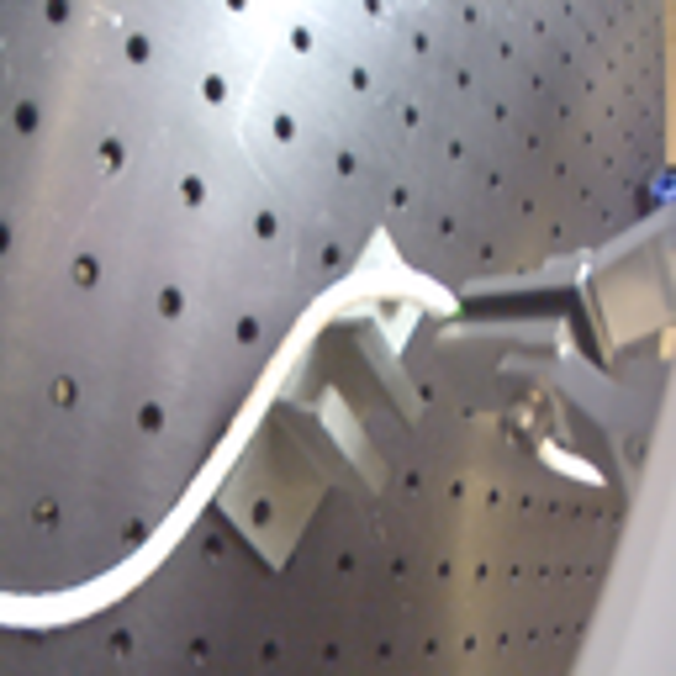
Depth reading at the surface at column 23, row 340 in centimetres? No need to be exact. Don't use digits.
Twelve centimetres

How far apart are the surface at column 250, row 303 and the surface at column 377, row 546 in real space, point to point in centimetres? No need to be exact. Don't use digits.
Eight centimetres

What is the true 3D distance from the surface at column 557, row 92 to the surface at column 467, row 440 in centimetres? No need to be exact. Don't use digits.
Fourteen centimetres

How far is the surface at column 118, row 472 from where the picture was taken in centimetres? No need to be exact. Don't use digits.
Fourteen centimetres

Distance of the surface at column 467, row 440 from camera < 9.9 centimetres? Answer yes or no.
No

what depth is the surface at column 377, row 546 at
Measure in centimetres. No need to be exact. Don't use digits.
Nineteen centimetres

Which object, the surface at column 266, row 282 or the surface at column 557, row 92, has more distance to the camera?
The surface at column 557, row 92

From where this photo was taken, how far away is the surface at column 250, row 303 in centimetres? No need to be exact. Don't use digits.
Sixteen centimetres

